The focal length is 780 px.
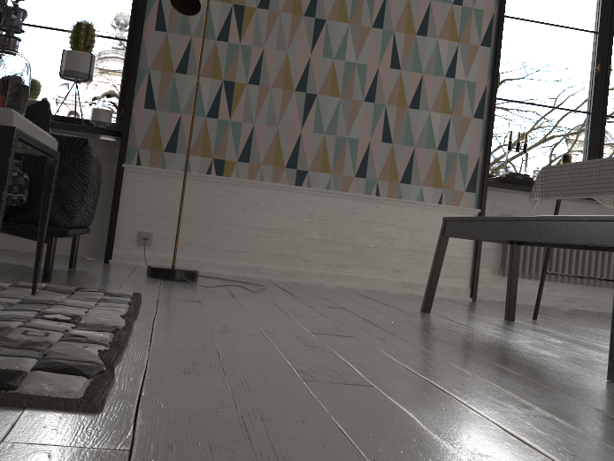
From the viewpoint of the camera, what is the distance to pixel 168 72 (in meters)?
4.77

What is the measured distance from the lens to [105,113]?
4.68 meters

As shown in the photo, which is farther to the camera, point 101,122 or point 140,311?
point 101,122

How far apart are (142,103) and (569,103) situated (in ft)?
121

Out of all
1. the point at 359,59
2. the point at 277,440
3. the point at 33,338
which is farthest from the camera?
the point at 359,59

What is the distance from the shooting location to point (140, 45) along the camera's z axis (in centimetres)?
472

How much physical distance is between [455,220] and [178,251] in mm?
1938

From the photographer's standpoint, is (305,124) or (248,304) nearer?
(248,304)

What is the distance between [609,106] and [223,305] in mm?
39617

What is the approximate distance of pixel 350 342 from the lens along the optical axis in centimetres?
232

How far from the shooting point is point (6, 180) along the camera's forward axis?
1.81 m

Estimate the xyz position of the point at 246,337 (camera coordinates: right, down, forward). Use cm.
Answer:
(-17, 29, 218)

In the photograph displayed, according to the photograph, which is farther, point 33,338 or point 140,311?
point 140,311

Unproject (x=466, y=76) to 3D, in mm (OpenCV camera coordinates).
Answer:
(1057, -1018, 5098)

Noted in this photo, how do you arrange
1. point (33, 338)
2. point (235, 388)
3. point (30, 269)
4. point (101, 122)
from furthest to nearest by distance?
point (101, 122), point (30, 269), point (33, 338), point (235, 388)

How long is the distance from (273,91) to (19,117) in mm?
3097

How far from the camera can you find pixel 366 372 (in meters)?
1.82

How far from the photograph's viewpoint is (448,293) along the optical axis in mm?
5074

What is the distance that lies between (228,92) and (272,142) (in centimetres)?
41

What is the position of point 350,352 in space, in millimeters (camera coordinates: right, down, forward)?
(118, 325, 2117)

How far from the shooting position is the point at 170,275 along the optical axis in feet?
12.7

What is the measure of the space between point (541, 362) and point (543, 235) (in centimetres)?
49

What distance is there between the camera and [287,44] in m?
4.89
